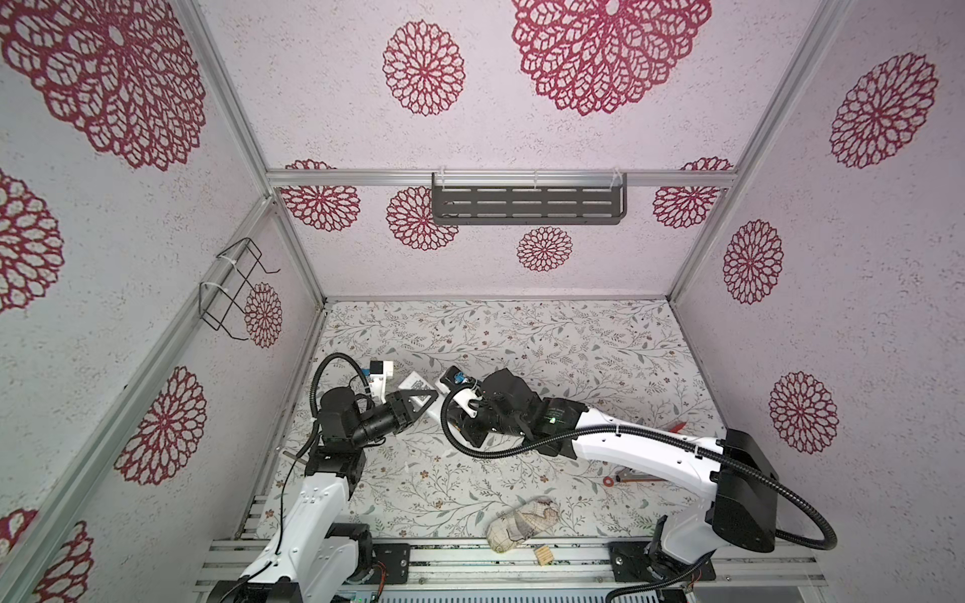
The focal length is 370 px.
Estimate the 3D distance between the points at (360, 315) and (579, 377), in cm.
69.8
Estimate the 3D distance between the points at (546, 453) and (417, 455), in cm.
44.0
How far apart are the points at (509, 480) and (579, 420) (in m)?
0.388
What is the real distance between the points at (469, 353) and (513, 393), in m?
0.554
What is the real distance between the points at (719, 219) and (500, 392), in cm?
87.7
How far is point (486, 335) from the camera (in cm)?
114.9
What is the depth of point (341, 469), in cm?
59.2
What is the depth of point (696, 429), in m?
0.944
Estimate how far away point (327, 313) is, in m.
1.226
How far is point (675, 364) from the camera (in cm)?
107.1
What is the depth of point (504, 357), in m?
1.097
